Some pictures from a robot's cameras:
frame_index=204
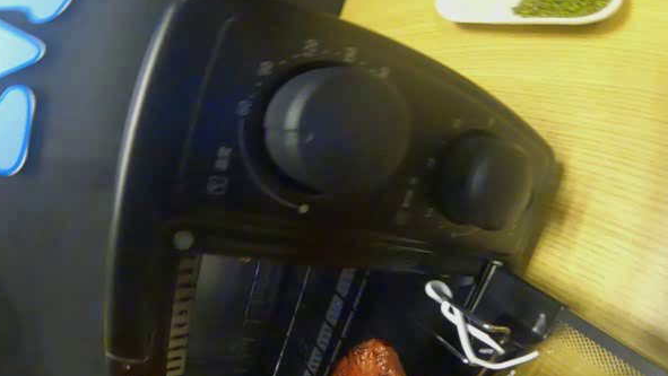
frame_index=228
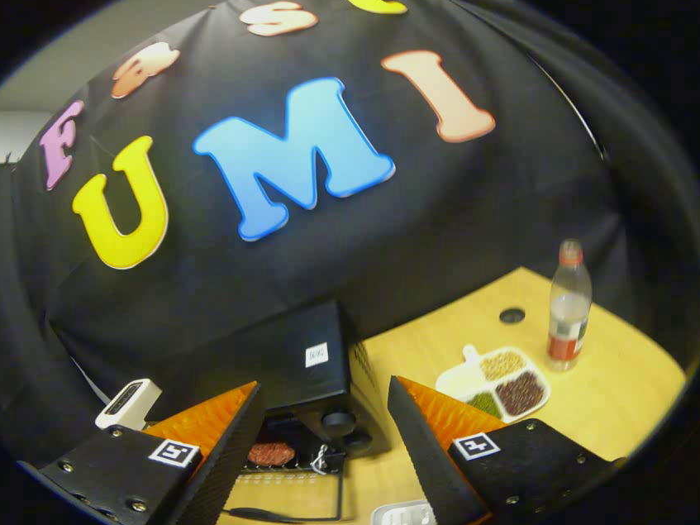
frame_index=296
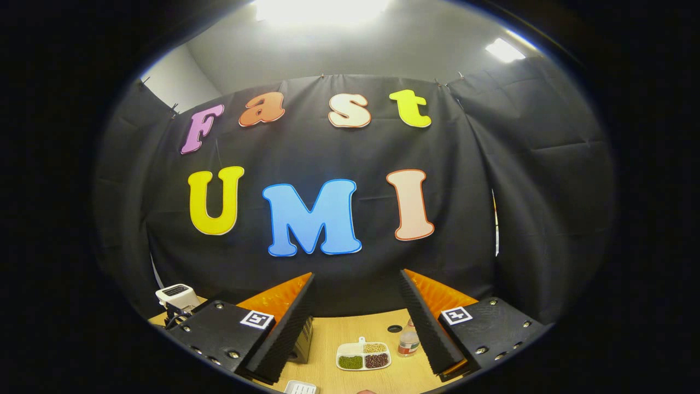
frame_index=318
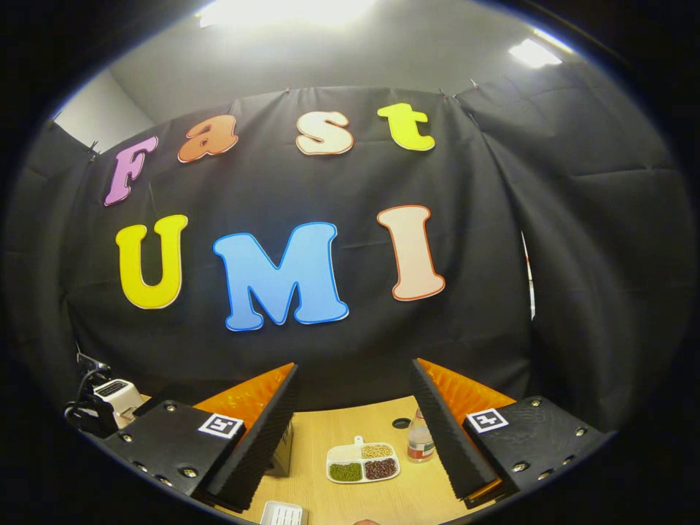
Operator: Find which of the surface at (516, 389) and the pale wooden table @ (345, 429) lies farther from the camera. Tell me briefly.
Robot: The surface at (516, 389) is further.
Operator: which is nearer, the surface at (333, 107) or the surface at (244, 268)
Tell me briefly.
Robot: The surface at (244, 268) is in front.
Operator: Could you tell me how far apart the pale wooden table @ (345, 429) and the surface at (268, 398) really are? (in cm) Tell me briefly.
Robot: Estimated: 58.3 centimeters.
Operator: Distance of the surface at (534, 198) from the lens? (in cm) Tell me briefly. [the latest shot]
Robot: Somewhere near 53.7 centimeters.
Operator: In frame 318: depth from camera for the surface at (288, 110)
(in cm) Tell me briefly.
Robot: Looks like 64.4 centimeters.
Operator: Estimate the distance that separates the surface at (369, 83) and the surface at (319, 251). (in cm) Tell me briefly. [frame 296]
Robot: 92.0 centimeters or so.
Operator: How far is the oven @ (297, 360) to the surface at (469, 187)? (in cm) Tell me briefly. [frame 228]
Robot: It comes to 50.0 centimeters.
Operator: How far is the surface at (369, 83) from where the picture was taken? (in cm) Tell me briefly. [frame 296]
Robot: About 70.8 centimeters from the camera.
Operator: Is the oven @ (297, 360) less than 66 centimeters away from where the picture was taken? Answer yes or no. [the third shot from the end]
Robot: yes
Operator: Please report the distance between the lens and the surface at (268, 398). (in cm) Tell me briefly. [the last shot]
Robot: 9.3 centimeters from the camera.
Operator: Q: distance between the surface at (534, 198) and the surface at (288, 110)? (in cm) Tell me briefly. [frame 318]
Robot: I get 90.0 centimeters.
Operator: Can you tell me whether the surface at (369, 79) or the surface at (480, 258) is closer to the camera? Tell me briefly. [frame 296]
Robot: The surface at (480, 258).
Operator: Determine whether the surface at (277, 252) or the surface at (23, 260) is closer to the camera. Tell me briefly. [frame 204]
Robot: The surface at (277, 252), it seems.
